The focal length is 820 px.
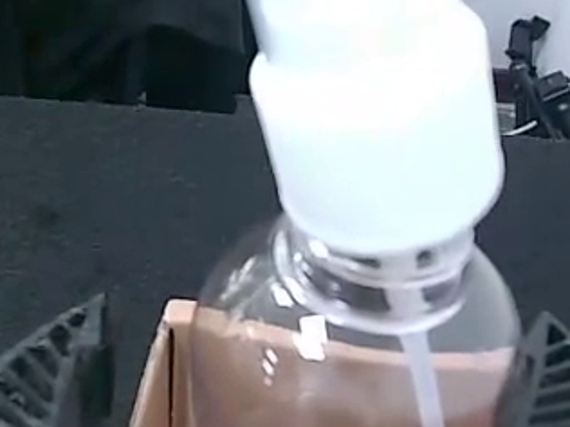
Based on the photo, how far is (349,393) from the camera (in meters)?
0.11

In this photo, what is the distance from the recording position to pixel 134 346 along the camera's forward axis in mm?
199

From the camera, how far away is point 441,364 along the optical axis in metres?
0.11

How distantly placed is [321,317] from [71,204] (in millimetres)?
142

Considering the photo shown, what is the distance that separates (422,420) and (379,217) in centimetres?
2.9

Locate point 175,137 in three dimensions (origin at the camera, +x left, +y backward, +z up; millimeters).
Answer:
(35, -259, 24)

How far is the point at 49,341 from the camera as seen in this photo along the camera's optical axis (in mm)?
110

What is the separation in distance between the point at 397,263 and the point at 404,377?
16mm

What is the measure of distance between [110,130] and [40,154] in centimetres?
2.4

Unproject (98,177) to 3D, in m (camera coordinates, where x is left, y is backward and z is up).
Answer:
(0.056, -0.242, 0.011)

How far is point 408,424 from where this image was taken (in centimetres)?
11.3

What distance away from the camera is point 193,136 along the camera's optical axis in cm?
26.0

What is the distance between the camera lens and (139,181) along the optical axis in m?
0.24

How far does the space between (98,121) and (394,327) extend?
0.579ft

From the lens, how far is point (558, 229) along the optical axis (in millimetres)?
248

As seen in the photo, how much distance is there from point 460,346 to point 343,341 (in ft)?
0.05

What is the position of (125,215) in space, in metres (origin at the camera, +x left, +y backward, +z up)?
(0.046, -0.231, -0.001)

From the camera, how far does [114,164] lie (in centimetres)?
24.7
